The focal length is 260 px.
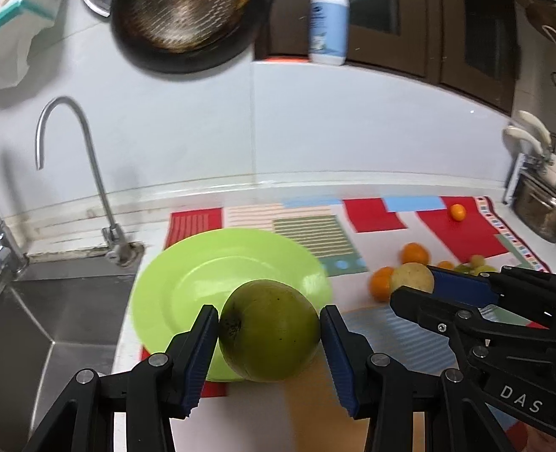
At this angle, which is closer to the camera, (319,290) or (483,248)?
(319,290)

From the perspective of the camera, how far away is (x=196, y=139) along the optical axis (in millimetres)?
373

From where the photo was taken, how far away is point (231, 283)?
291 millimetres

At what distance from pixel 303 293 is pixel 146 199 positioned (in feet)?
0.991

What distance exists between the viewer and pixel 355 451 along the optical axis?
0.140m

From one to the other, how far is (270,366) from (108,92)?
1.368 ft

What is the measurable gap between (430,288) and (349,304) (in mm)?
151

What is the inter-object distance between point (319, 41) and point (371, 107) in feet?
0.464

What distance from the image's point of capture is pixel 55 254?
13.54 inches

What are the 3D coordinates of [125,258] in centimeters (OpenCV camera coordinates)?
(-23.2, 4.6, 34.3)

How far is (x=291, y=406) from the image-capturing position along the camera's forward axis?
17.8 cm

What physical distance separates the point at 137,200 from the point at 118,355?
0.271 m

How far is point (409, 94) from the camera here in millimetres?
381

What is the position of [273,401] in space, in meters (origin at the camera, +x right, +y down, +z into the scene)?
(-0.002, 0.147, 0.181)

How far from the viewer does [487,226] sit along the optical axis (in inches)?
16.88

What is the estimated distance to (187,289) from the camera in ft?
0.923

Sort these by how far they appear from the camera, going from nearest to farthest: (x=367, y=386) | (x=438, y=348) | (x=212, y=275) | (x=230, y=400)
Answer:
(x=367, y=386)
(x=230, y=400)
(x=438, y=348)
(x=212, y=275)

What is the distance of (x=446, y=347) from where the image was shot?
0.218 m

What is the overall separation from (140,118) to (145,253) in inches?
8.20

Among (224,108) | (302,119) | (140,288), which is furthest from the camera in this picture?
(302,119)

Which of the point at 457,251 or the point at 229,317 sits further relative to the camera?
the point at 457,251

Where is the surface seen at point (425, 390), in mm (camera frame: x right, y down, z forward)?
(49, 52, 61)

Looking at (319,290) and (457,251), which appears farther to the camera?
(457,251)
